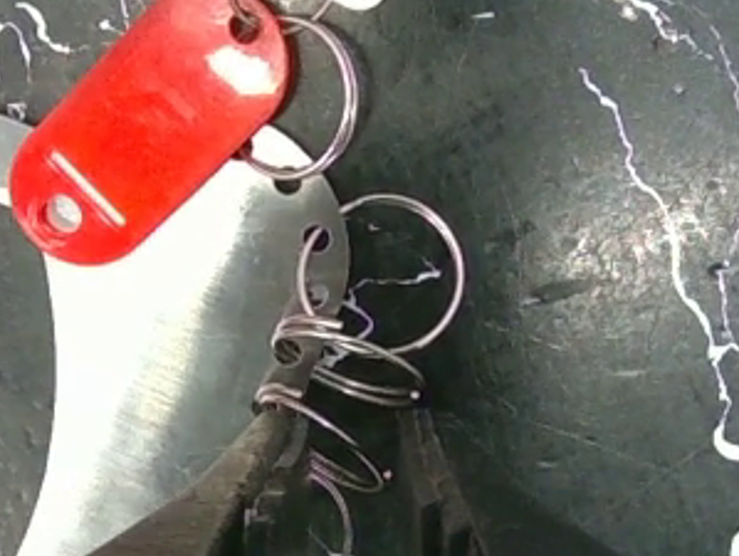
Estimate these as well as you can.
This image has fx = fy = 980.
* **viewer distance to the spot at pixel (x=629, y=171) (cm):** 14
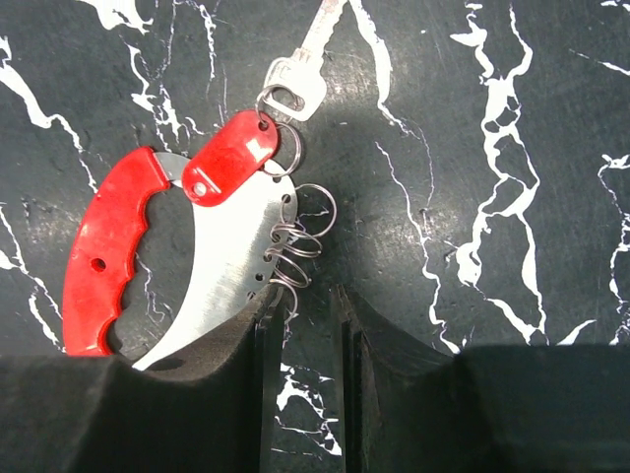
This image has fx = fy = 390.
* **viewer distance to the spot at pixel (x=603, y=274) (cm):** 18
